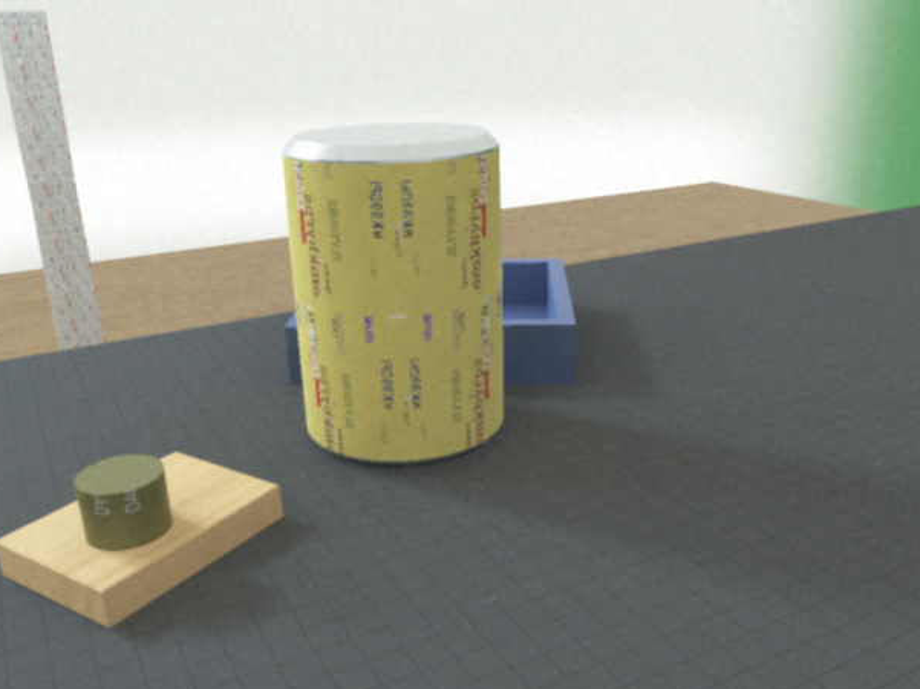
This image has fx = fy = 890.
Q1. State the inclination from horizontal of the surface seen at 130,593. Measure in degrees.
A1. 90

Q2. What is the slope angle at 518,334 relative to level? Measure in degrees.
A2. 90

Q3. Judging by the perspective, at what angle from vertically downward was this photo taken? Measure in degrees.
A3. 70

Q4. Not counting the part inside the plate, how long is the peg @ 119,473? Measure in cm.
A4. 2

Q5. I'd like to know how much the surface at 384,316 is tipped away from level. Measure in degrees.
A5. 90

